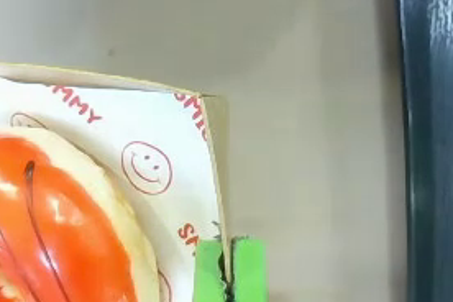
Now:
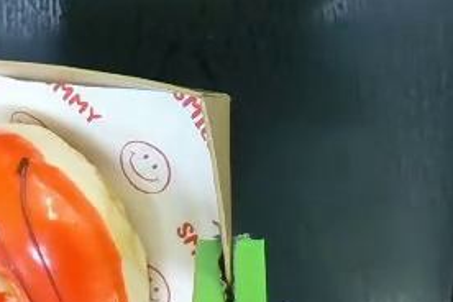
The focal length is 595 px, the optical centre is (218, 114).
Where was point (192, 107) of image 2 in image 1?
moved
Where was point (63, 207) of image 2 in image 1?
moved
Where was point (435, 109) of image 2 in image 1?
out of view
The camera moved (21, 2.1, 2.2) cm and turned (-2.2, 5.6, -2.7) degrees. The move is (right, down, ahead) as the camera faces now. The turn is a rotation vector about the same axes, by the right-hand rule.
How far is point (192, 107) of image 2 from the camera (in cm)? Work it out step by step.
Same point in image 1: it moved, so can't triangulate
Depth ~ 14.8 cm
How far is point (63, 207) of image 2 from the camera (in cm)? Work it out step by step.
Same point in image 1: it moved, so can't triangulate
Depth ~ 14.5 cm
